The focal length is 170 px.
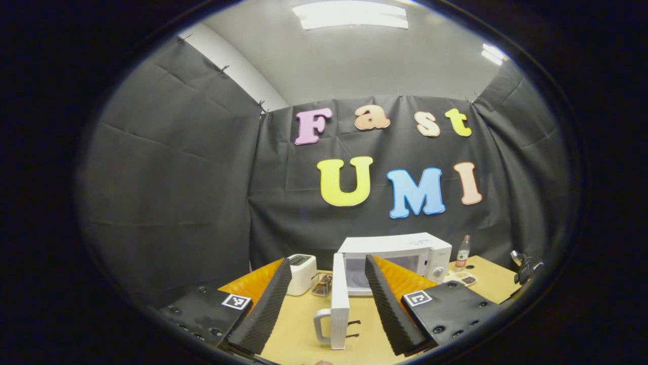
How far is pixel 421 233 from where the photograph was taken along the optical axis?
683 millimetres

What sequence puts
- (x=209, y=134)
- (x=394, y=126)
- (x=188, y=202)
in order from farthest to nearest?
(x=394, y=126) > (x=209, y=134) > (x=188, y=202)

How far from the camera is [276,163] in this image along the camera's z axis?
1094 millimetres

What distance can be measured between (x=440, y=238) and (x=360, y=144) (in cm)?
86.4

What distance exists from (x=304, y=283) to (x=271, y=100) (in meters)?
2.704

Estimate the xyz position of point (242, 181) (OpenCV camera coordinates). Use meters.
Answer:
(-0.560, -0.030, 1.007)

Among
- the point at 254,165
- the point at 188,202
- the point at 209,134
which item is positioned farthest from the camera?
the point at 254,165

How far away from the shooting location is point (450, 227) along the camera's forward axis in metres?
0.741

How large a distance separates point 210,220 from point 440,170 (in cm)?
142.5

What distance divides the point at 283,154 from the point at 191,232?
0.847 meters

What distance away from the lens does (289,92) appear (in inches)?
94.96

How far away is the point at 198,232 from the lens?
626 millimetres

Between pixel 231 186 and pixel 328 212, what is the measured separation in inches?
25.20

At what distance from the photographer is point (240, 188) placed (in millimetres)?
975

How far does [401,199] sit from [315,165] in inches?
23.43

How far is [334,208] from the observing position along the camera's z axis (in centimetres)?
94.5

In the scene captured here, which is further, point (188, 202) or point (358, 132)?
point (358, 132)

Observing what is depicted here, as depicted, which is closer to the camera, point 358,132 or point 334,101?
point 358,132

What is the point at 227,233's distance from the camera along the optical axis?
0.799 meters

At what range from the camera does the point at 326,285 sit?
550mm

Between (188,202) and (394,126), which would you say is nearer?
(188,202)

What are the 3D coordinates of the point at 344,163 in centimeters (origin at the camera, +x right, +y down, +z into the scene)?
(12.5, -15.2, 100.7)

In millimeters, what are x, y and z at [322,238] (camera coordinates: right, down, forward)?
(-15, 360, 916)
